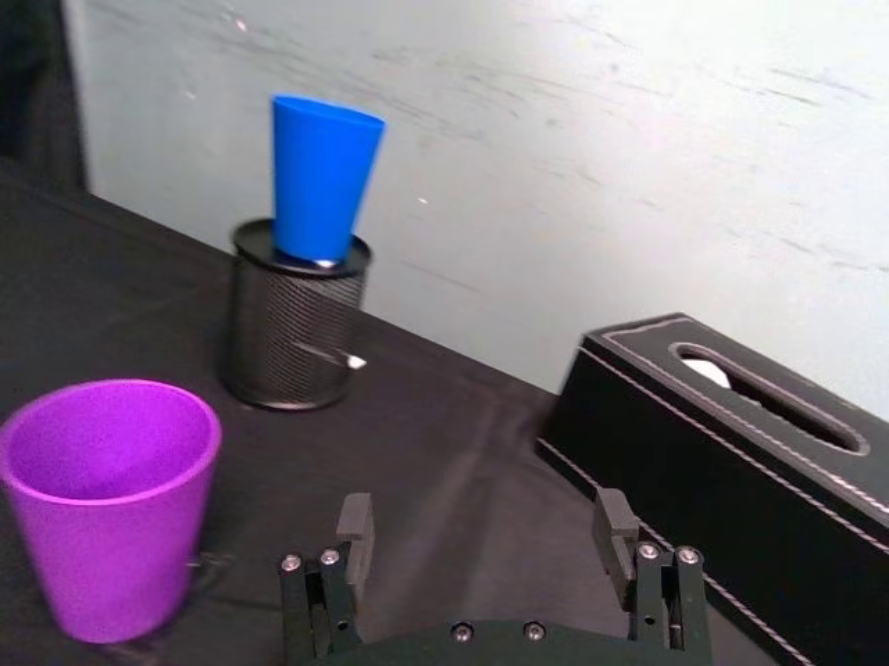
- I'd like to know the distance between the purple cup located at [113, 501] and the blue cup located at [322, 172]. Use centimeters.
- 18.9 centimeters.
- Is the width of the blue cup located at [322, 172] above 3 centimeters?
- Yes.
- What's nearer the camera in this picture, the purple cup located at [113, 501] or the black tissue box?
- The purple cup.
